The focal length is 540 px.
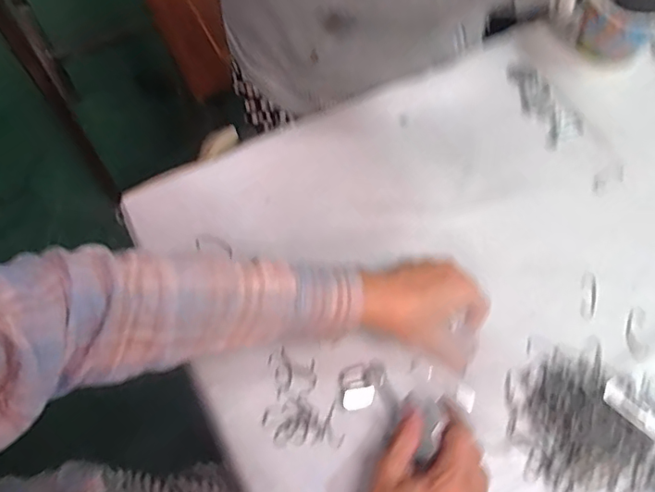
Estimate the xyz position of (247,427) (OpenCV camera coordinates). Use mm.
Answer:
(-66, 149, 448)

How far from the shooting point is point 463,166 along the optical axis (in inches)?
22.46

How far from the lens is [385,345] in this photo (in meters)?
0.48

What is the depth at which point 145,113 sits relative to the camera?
5.149ft

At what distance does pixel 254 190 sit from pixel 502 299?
0.858 ft

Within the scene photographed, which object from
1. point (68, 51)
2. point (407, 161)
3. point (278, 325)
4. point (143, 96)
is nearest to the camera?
point (278, 325)

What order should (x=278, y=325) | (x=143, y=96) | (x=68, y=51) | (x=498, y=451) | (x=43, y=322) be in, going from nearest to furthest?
(x=43, y=322) < (x=278, y=325) < (x=498, y=451) < (x=68, y=51) < (x=143, y=96)

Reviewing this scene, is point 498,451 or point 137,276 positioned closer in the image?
point 137,276

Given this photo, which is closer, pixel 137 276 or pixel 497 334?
pixel 137 276

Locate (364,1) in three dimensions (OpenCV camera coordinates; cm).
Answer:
(2.5, -16.4, 36.4)

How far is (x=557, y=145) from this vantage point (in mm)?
581

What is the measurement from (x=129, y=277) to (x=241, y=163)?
0.818ft

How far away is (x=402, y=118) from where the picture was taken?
1.942 ft

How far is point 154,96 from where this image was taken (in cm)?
153.9

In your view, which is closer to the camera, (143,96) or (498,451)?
(498,451)

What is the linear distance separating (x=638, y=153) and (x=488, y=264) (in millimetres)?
215

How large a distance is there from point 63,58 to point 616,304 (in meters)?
1.22

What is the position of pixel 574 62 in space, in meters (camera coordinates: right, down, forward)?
(0.286, -0.213, 0.631)

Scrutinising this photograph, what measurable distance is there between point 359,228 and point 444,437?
0.22 m

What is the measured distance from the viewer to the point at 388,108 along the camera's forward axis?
0.59 metres

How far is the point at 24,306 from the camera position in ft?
0.96

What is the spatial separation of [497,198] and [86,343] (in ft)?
1.32

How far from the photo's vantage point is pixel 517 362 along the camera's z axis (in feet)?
1.56
